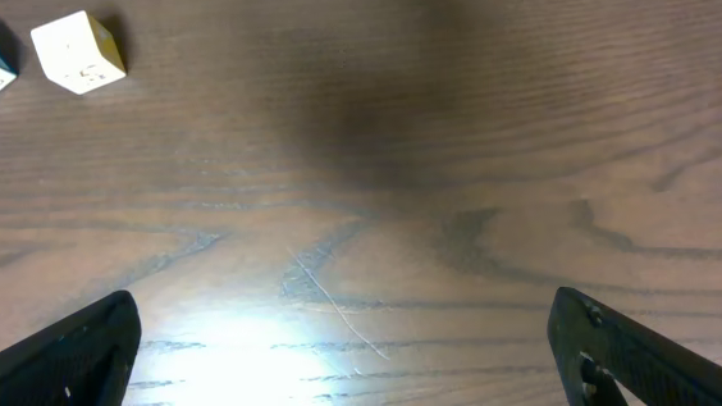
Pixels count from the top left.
What lateral offset separates the block @ (76, 48) from the gripper's fingertips?
14 cm to the left
How much further along its pointing direction must the tool tip go to reach the level of the block @ (76, 48)?
Around 15 cm
Robot, how far up or down in your own frame do you need to shift to line up with the block @ (76, 48)?
4 cm up
